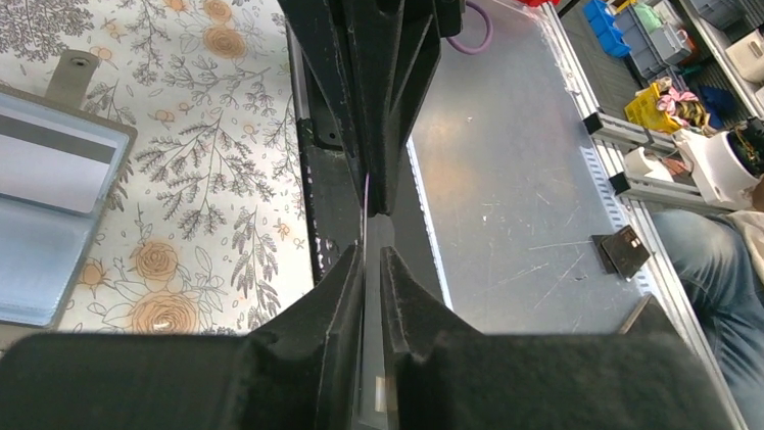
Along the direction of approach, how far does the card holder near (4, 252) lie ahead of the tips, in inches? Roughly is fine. The card holder near (4, 252) is 2 in ahead.
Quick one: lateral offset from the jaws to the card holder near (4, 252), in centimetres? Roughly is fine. Close to 21 cm to the left.
